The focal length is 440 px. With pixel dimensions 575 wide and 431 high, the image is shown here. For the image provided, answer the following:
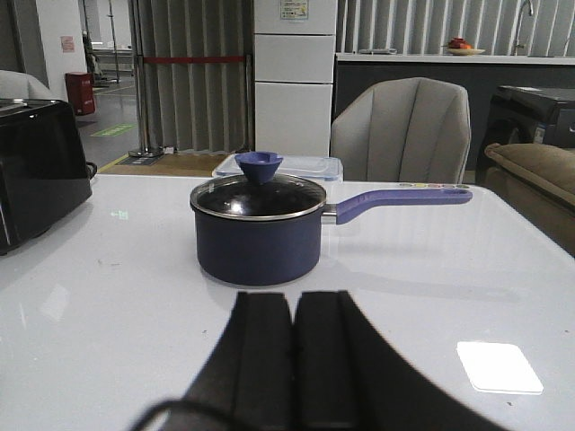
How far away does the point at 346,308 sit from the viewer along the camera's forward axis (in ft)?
0.352

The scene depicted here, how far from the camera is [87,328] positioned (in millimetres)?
448

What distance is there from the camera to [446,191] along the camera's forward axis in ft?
1.786

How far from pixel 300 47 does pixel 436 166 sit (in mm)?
2025

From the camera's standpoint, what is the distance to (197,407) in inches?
2.91

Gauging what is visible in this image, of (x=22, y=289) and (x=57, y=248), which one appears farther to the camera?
(x=57, y=248)

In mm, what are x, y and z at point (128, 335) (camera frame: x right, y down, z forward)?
(-154, 128, 437)

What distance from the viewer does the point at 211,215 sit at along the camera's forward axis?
0.502m

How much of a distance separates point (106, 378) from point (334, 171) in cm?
46.6

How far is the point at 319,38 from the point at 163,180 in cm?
258.6

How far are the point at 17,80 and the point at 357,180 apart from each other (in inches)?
51.31

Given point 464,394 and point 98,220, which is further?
point 98,220

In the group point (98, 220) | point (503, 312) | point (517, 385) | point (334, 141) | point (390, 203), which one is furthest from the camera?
point (334, 141)

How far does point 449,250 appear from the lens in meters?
0.630

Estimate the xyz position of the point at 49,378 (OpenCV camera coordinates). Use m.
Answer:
(-0.200, 0.148, 0.380)

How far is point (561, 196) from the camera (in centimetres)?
134.1

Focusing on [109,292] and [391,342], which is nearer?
[391,342]

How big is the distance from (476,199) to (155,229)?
58.6 cm

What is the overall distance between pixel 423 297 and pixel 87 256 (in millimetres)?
433

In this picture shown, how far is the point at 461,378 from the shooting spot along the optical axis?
1.277 feet

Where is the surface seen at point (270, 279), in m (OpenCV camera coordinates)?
(-0.016, 0.088, 0.521)

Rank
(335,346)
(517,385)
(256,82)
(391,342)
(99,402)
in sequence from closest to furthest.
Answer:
(335,346) < (99,402) < (517,385) < (391,342) < (256,82)

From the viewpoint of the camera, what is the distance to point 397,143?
161.2cm
